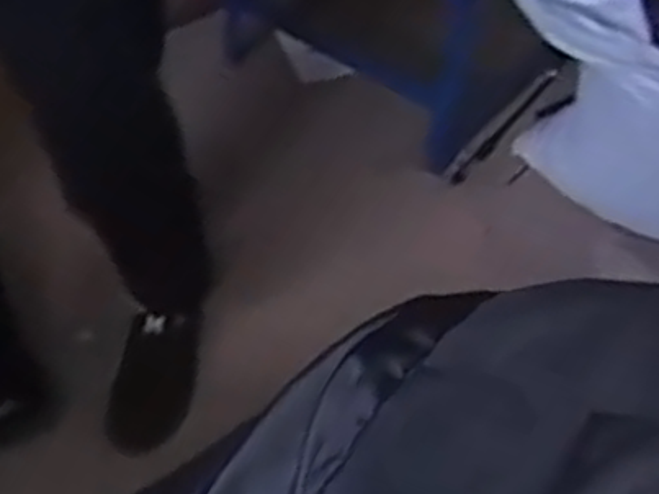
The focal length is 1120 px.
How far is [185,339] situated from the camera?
1.445 m

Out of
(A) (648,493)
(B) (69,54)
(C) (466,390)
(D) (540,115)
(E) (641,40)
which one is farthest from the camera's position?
(D) (540,115)

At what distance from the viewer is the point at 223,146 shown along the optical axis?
2.068m

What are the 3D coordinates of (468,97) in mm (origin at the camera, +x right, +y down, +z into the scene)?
(244, -262, 1953)

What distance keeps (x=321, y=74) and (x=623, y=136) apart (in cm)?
54.0

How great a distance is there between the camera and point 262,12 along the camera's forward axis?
1.923 m

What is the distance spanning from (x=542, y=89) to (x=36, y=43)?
3.636 ft

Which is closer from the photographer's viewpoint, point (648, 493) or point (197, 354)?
point (648, 493)

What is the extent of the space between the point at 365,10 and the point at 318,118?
209 millimetres

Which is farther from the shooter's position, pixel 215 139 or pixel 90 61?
pixel 215 139

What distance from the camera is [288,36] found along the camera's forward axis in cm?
185.2

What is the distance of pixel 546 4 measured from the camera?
132.8cm

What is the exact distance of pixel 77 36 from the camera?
3.360 feet

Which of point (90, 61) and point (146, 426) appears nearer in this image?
point (90, 61)

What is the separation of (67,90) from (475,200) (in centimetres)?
82.0

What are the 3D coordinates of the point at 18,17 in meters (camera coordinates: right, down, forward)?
(-0.275, -0.203, 0.988)

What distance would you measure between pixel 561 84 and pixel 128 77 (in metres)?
1.012

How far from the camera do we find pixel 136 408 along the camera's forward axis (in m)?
1.443

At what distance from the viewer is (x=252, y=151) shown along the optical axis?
2.071m

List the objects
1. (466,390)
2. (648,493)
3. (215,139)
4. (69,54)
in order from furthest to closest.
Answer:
1. (215,139)
2. (69,54)
3. (466,390)
4. (648,493)

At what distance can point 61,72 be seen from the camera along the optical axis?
1.050 metres

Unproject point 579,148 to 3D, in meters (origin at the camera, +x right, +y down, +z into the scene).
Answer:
(0.385, -0.152, 1.713)

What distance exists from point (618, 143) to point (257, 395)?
0.656 m
